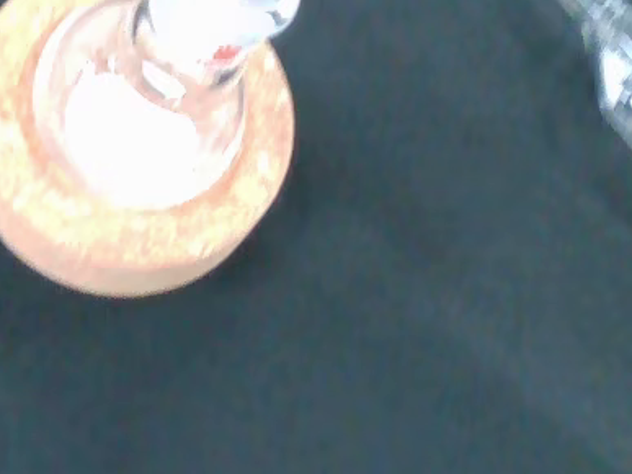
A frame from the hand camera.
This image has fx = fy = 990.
The distance between the lens and point [445, 419] is 11.0 in.
The distance from the camera to the round-bottom flask @ [139, 118] comes out to 9.0 in.
From where the picture was taken, point [588, 344] is about 11.8 in away.
The z-distance from the camera to point [529, 30] is 12.8 in.
The depth of point [407, 460] minus the depth of point [175, 100] comes out to 1.9 in.
From the look of it, point [165, 80] is 8.5 in from the camera.
